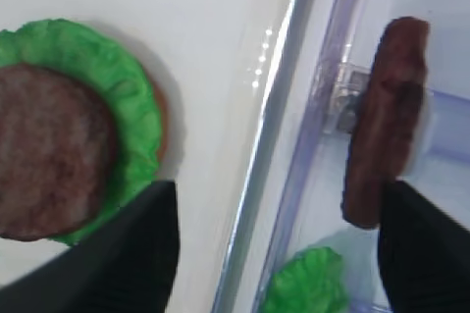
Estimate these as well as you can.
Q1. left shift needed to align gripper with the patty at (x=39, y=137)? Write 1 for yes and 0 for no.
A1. 1

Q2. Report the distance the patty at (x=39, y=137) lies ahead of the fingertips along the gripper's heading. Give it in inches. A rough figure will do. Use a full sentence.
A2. The remaining forward travel before the fingers are even with the patty at (x=39, y=137) is 4 in.

